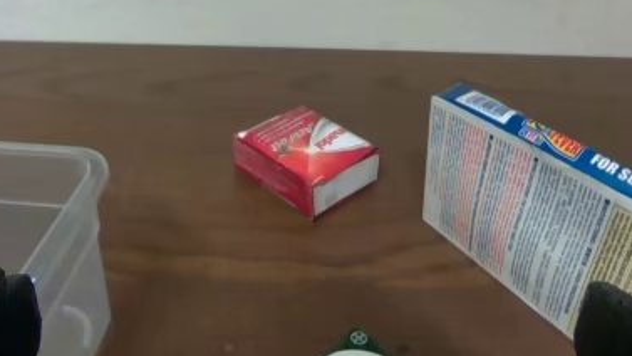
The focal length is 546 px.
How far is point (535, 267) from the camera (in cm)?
29.5
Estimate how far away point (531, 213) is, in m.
0.28
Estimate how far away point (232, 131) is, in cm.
46.4
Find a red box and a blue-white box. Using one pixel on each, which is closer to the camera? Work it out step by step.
Red box: at (307, 157), depth ≈ 37.3 cm
Blue-white box: at (581, 222), depth ≈ 25.9 cm
Comparison: 25.9 < 37.3
Closer to the camera: blue-white box
